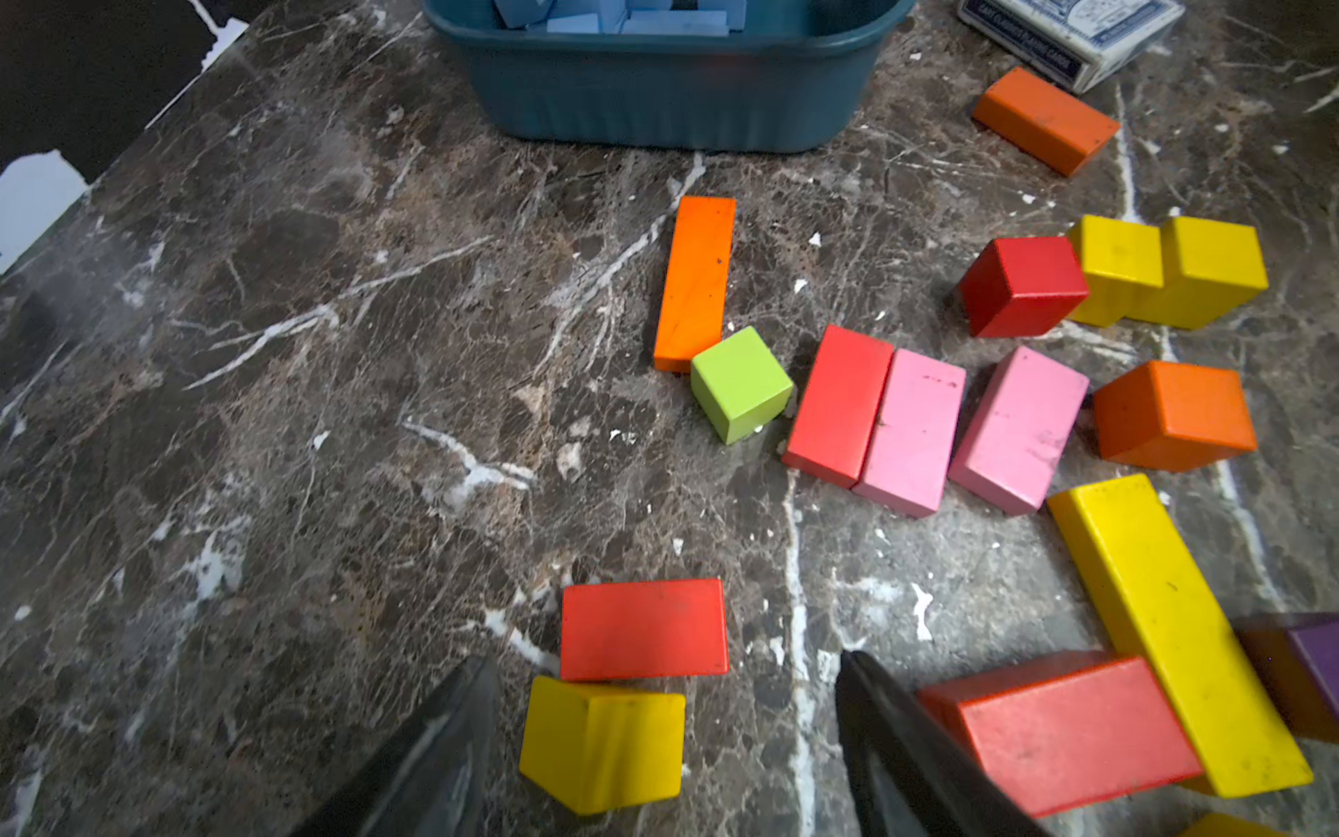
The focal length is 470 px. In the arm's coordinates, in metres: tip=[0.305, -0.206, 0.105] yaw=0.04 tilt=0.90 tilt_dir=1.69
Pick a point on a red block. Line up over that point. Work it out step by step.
Red block: pixel (642, 631)
Spot straight below the gripper: (681, 656)
Error right in the picture ≈ -0.014 m
Error up in the picture ≈ 0.008 m
Picture right, in the arm's axes = (cos(yaw), sin(yaw)) = (cos(0.04), sin(0.04)) = (0.999, 0.040)
Picture up, in the arm's axes = (-sin(yaw), cos(yaw)) = (-0.040, 0.999)
Move = error right × picture right + error up × picture up = -0.014 × (0.999, 0.040) + 0.008 × (-0.040, 0.999) = (-0.014, 0.007) m
Target = tip + move = (0.305, -0.206) + (-0.014, 0.007) = (0.291, -0.199) m
Distance to move = √((-0.014)² + 0.007²) = 0.016 m
Lined up to begin with (within 0.02 m)? 0.016 < 0.02, so yes
